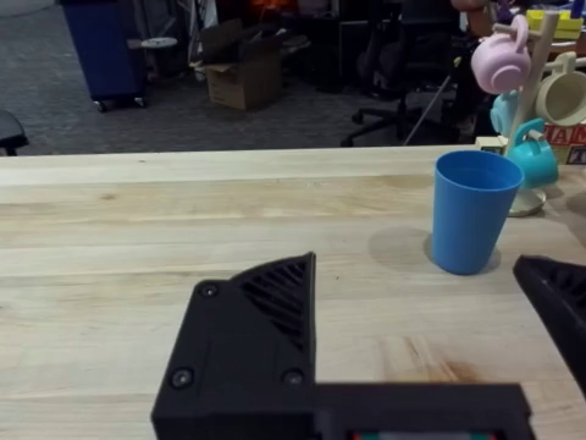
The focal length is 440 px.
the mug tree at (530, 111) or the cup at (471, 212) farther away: the mug tree
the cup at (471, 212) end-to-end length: 117 millimetres
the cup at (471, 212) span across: 63 millimetres
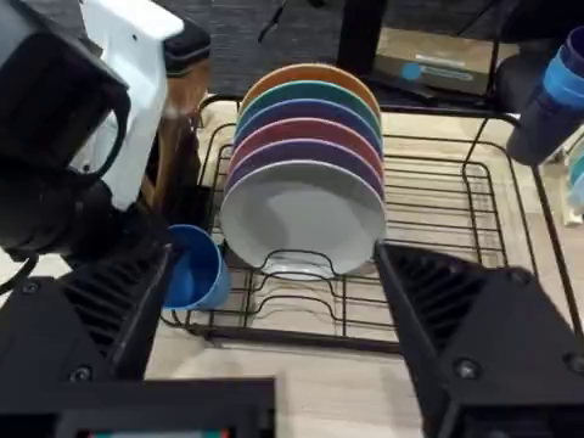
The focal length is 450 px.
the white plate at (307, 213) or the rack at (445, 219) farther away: the rack
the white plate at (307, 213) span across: 172 millimetres
